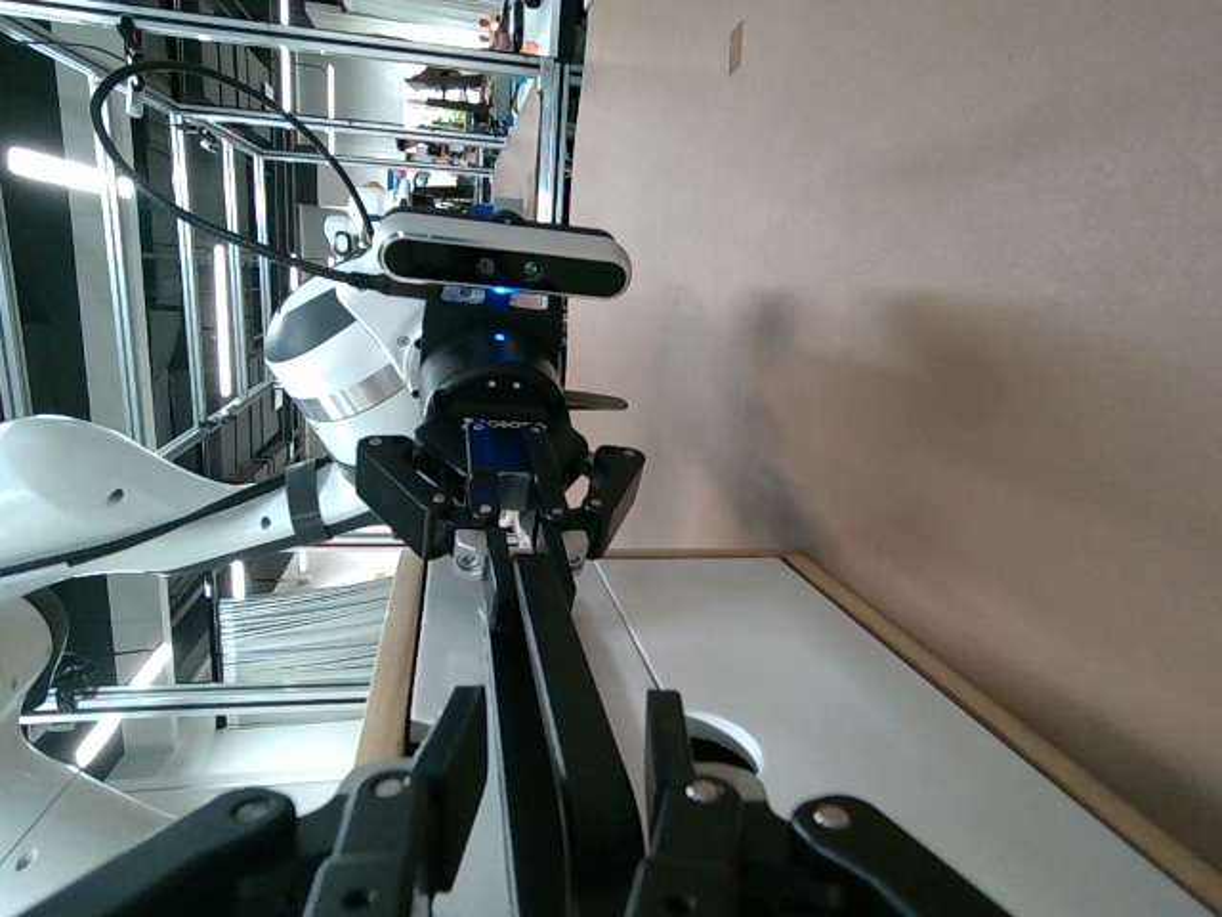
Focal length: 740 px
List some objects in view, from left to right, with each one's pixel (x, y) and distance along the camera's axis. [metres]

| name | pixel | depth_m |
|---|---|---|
| silver metal frame | [186, 700] | 1.267 |
| silver metal frame | [550, 81] | 1.770 |

